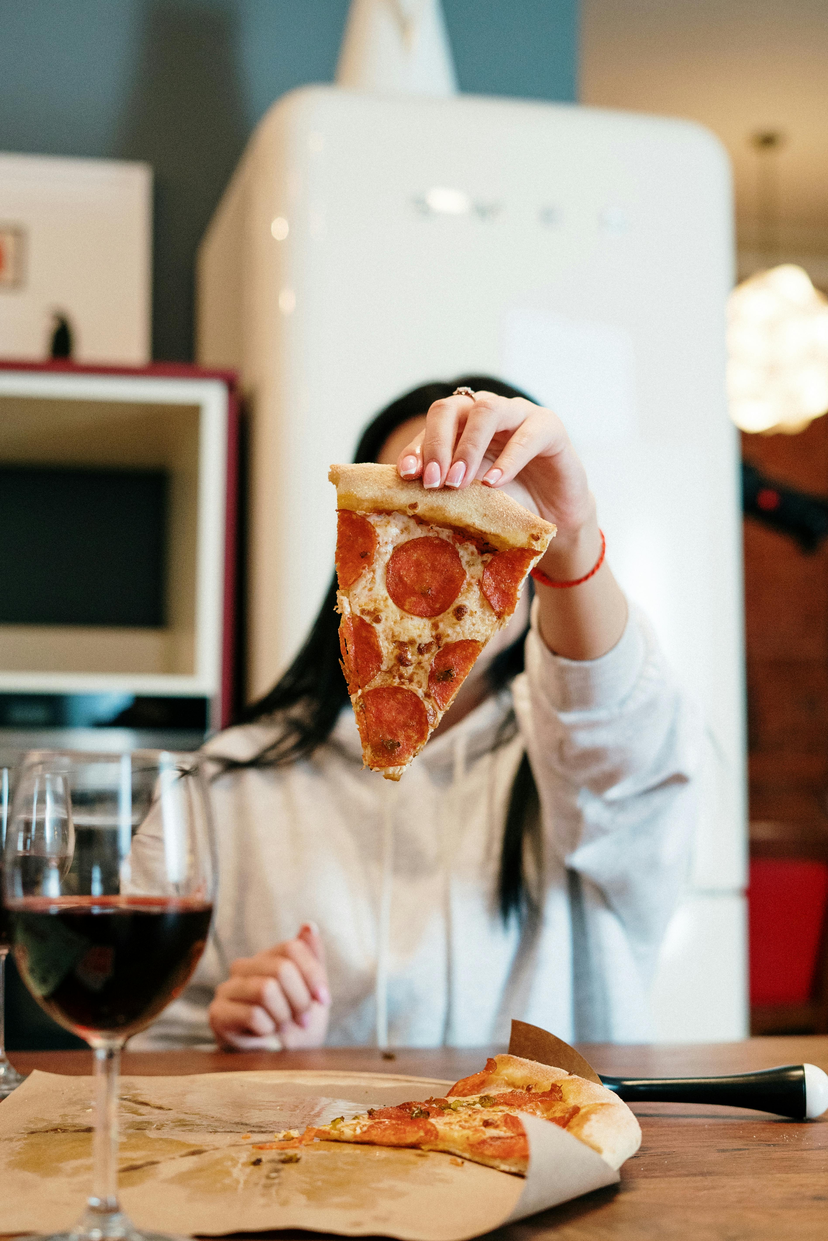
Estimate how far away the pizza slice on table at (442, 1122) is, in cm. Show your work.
Opposite edges: (316, 1127), (616, 1169)
Actual span ≈ 16.2 cm
Span in the image = √((616 − 316)² + (1169 − 1127)²) = 303 px
Focal length ≈ 1220 px
Depth = focal length × actual span / span in the image = 1220 × 16.2 / 303 = 65.2 cm
